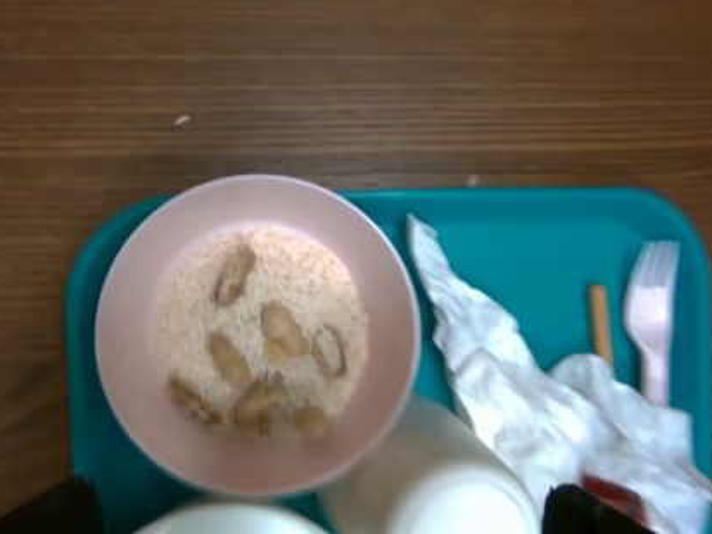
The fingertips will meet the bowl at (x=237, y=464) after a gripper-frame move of 3.5 cm to the left, 8.3 cm down and 10.3 cm forward.
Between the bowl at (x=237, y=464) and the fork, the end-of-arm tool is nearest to the bowl.
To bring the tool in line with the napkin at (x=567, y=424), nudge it right.
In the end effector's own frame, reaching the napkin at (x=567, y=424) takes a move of 11.0 cm to the right, 8.7 cm down and 13.4 cm forward.
